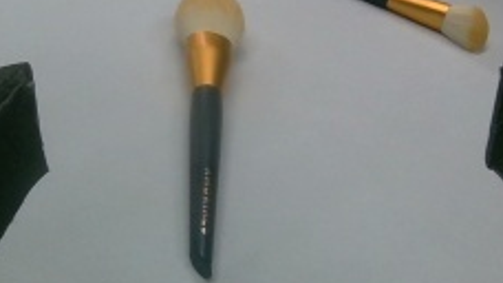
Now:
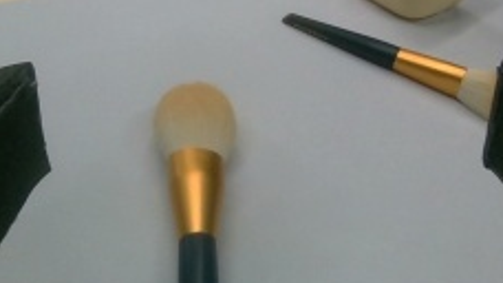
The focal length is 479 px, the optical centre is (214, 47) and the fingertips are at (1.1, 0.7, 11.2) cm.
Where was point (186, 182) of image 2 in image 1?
[200, 53]
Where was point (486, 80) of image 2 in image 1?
[467, 13]
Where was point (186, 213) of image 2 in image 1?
[198, 72]
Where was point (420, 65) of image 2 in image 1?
[410, 2]
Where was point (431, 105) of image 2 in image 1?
[418, 36]
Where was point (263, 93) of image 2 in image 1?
[270, 15]
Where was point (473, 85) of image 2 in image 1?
[455, 17]
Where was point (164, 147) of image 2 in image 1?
[182, 35]
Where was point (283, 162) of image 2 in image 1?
[283, 61]
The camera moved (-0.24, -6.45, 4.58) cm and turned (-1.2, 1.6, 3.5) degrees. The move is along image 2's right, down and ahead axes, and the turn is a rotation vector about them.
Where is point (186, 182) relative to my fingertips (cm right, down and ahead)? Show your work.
Same point in image 1: (200, 53)
Lens distortion: small
With the camera's turn undone = (200, 53) rotated by (1.2, -1.6, -3.5) degrees = (187, 44)
Disparity in y = 44 - 182 = -138 px
Pixels from centre = 44 - 47 = -3 px
Depth = (focal length * move down - pixels from centre * move ahead) / disparity = (479 * (-6.45) - (-3) * 4.58) / (-138) = (-3089.55 - (-13.74)) / (-138) = -3075.81 / (-138) = 22.3 cm
Right of the camera = (x - centre x) * depth / focal length = (186 - 214) * 22.3 / 479 = -1.3 cm
Down from the camera = (y - centre y) * depth / focal length = (182 - 47) * 22.3 / 479 = 6.3 cm
Offset = (right, down, depth) - fingertips = (-1.3, 6.3, 22.3) - (1.1, 0.7, 11.2) = (-2.4, 5.6, 11.1) cm
Between the fingers? no
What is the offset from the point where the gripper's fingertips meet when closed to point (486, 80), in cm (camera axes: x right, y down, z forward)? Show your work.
Same point in image 1: (467, 13)
Lens distortion: small
With the camera's turn undone = (467, 13) rotated by (1.2, -1.6, -3.5) degrees = (448, -11)
Disparity in y = -11 - 80 = -91 px
Pixels from centre = -11 - 47 = -58 px
Depth = (focal length * move down - pixels from centre * move ahead) / disparity = (479 * (-6.45) - (-58) * 4.58) / (-91) = (-3089.55 - (-265.64)) / (-91) = -2823.91 / (-91) = 31.0 cm
Right of the camera = (x - centre x) * depth / focal length = (486 - 214) * 31.0 / 479 = 17.6 cm
Down from the camera = (y - centre y) * depth / focal length = (80 - 47) * 31.0 / 479 = 2.1 cm
Offset = (right, down, depth) - fingertips = (17.6, 2.1, 31.0) - (1.1, 0.7, 11.2) = (16.5, 1.4, 19.8) cm
Between the fingers? no
